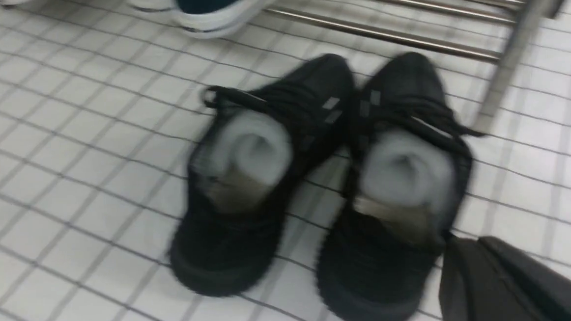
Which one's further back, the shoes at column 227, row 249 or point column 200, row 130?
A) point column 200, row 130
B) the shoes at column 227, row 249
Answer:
A
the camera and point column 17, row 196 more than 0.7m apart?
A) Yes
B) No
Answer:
B
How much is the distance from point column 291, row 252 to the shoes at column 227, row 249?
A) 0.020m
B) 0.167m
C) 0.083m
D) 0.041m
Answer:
C
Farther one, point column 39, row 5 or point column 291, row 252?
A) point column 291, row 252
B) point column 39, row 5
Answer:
B
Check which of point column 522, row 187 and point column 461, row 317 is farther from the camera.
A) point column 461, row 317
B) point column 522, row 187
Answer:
B
